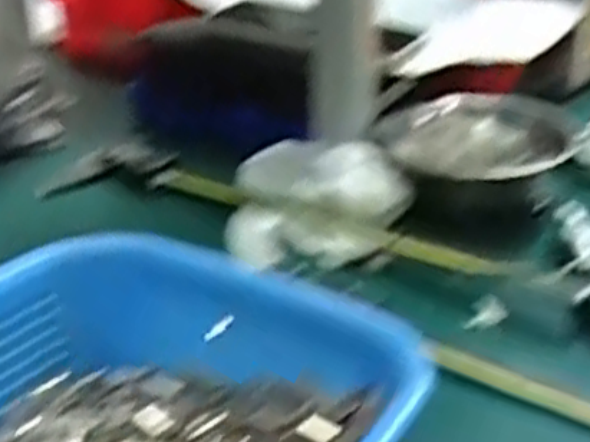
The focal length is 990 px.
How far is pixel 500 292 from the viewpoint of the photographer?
56.3cm

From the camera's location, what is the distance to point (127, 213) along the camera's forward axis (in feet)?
2.372

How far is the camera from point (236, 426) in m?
0.434

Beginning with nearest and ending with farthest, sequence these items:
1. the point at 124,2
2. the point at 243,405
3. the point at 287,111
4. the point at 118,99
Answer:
the point at 243,405
the point at 287,111
the point at 118,99
the point at 124,2

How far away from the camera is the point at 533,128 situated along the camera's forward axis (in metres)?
0.717

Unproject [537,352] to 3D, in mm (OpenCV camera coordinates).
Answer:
(129, 70, 529)

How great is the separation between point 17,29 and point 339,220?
360 millimetres

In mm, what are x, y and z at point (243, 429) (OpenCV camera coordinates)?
(-23, 92, 431)

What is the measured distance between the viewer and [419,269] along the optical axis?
0.594 meters

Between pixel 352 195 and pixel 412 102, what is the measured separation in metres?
0.114

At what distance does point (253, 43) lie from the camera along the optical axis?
73.9 centimetres

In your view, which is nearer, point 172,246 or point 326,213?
point 172,246

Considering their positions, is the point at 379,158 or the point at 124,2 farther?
the point at 124,2

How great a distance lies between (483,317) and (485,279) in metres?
0.025

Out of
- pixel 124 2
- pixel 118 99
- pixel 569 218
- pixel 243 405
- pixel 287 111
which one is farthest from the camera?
pixel 124 2

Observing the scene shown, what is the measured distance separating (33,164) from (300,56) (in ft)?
0.796

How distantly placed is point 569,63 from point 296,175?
1.208 ft

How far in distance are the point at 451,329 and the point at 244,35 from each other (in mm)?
300

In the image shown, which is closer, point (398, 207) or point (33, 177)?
point (398, 207)

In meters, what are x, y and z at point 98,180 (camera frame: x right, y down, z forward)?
(-0.143, -0.029, 0.727)

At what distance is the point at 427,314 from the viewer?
57.2 centimetres

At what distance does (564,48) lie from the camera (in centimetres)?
90.0

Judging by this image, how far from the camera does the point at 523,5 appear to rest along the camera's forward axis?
3.024 feet
